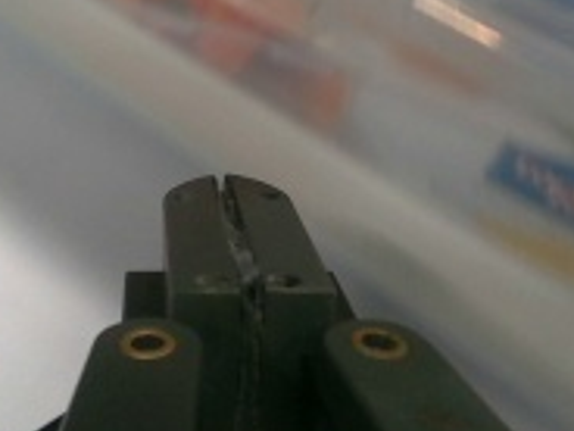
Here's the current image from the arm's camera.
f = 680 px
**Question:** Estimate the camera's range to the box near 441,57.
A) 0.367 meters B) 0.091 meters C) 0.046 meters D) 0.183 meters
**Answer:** D

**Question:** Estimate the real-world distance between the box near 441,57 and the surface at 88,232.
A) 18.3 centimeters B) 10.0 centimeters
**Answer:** B

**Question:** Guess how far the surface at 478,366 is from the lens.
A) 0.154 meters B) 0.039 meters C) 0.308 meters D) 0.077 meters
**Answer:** A

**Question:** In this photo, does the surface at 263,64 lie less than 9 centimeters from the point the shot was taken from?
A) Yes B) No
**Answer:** B

